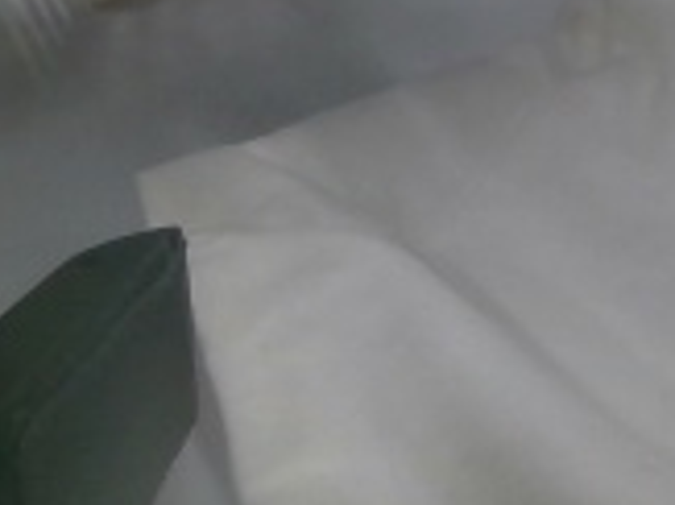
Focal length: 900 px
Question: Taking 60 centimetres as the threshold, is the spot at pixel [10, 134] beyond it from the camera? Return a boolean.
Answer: false

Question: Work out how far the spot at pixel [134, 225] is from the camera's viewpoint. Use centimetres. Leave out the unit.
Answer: 21.2

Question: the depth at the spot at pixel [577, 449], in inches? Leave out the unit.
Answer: 6.0

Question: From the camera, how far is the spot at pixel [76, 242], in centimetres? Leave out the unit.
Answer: 21.3

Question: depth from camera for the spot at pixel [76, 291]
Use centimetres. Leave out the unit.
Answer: 8.9

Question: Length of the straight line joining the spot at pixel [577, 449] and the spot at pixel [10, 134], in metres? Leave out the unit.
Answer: 0.167

